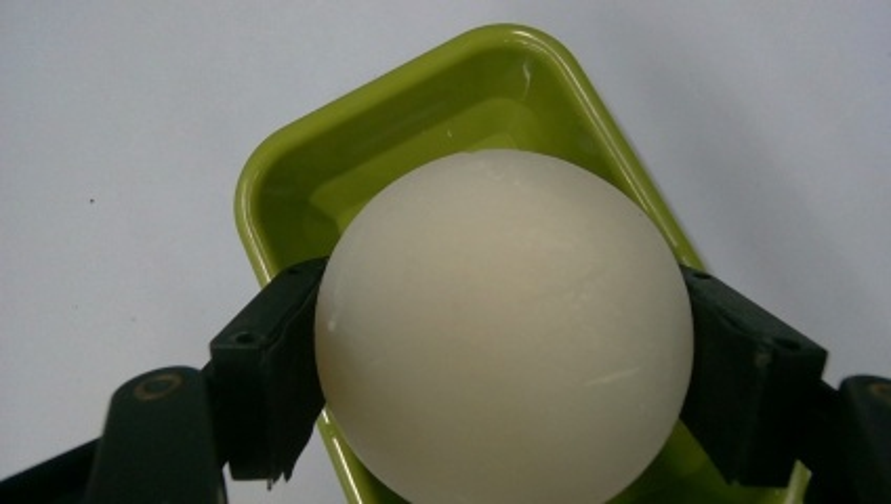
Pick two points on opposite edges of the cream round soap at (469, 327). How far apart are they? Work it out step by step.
Actual size ≈ 6.1 cm
Opposite edges: (316, 327), (690, 327)
Apparent size = 690 − 316 = 374 px
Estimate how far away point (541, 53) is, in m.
0.109
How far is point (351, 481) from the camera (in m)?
0.099
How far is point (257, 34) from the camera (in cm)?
16.4
